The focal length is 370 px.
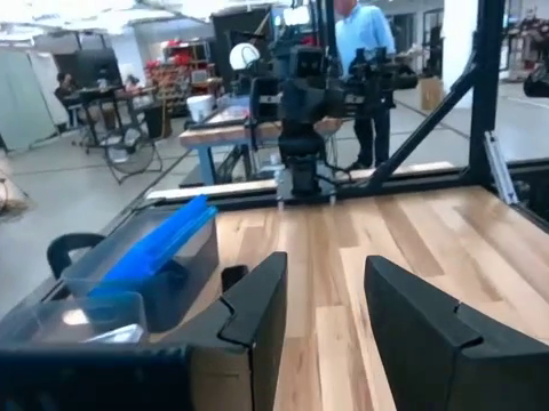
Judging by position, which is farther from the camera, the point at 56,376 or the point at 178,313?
the point at 178,313

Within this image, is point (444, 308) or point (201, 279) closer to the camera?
point (444, 308)

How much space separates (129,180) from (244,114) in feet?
7.746

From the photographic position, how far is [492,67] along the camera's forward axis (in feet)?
2.280

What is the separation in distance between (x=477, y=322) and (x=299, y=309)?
0.418 m

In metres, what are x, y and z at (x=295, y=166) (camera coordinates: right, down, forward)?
(0.046, -0.083, 0.785)

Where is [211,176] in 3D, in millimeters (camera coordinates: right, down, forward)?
(-401, -186, 2411)

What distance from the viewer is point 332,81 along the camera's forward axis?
596 millimetres

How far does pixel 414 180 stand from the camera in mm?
805

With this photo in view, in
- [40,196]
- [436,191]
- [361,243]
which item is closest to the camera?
[361,243]

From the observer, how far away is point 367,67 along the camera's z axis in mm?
2197

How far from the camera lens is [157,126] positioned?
17.081 feet

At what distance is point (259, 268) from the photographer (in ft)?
0.310

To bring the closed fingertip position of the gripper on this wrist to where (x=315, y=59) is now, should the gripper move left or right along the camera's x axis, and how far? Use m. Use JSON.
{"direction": "right", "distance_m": 0.049}

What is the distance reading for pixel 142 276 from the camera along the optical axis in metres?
0.440

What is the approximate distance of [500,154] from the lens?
0.724 meters

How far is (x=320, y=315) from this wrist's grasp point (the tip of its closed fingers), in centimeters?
36.2

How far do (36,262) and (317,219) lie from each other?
2797mm

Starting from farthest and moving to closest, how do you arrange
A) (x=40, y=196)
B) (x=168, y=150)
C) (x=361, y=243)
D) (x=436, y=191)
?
1. (x=168, y=150)
2. (x=40, y=196)
3. (x=436, y=191)
4. (x=361, y=243)

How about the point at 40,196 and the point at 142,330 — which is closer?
the point at 142,330

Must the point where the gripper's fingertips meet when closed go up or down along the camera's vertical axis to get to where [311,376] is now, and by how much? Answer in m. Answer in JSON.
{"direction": "down", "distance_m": 0.150}

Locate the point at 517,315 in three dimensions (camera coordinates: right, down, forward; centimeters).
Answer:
(27.5, 12.5, 39.5)

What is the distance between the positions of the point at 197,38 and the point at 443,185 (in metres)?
4.895

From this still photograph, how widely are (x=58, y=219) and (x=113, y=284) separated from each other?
353.6 centimetres

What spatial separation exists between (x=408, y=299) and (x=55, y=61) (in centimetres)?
594.8

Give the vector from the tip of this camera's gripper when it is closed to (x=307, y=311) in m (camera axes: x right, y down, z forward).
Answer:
(0.024, 0.112, 0.352)

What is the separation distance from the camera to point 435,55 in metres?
4.596
